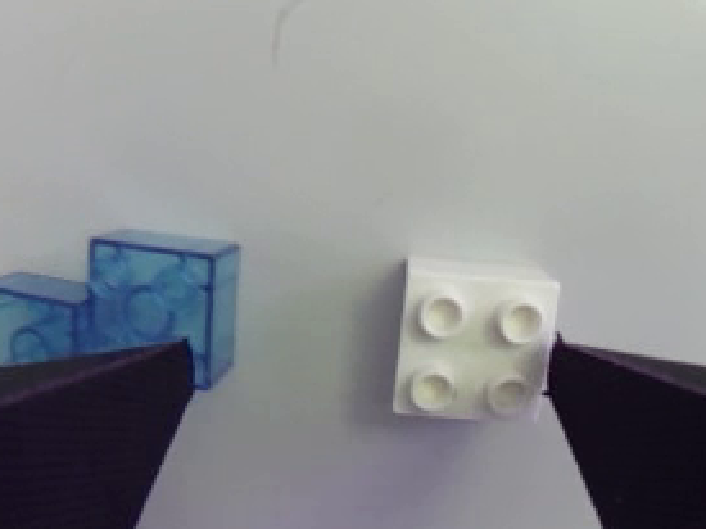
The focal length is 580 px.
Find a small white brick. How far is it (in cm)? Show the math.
Position in the image: (476, 337)
Opposite edges: (469, 416), (484, 265)
Apparent span = sqrt((484 - 469)**2 + (416 - 265)**2) = 152 px
Physical span ~ 3.4 cm
Depth = focal length * physical span / apparent span = 580 * 3.4 / 152 = 13.0 cm
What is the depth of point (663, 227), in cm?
12.8
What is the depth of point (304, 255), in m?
0.135
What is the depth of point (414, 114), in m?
0.131
